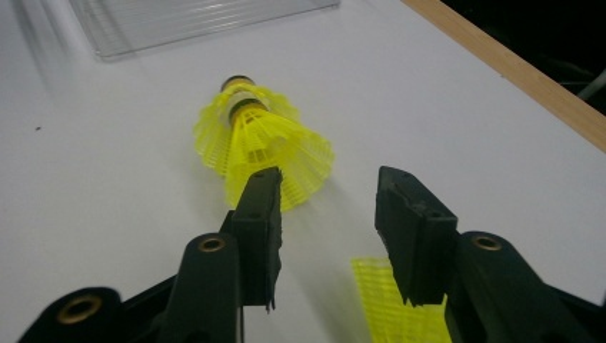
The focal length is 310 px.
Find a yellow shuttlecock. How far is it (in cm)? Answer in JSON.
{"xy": [262, 140], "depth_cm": 18.1}
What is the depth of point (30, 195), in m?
0.179
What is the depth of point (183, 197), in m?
0.192
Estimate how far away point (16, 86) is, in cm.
22.1
